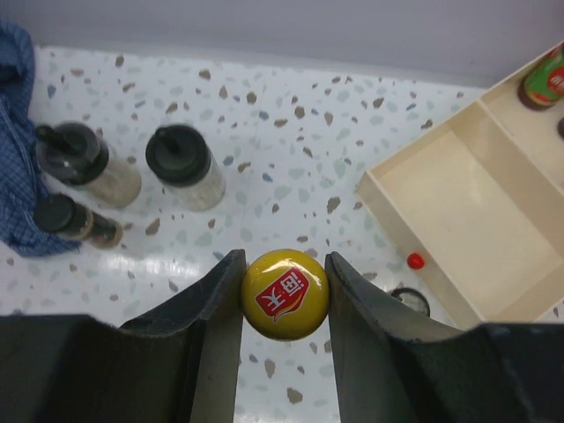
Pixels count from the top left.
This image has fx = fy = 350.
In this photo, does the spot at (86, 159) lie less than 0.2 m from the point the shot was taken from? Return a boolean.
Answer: false
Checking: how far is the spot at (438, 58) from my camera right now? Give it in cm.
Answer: That's 48.9 cm.
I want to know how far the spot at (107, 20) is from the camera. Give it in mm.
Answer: 474 mm, roughly.
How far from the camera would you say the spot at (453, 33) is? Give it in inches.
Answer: Maybe 17.4 in.
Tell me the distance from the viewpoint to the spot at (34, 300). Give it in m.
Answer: Depth: 0.411 m.
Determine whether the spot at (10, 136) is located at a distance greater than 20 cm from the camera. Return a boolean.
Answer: true
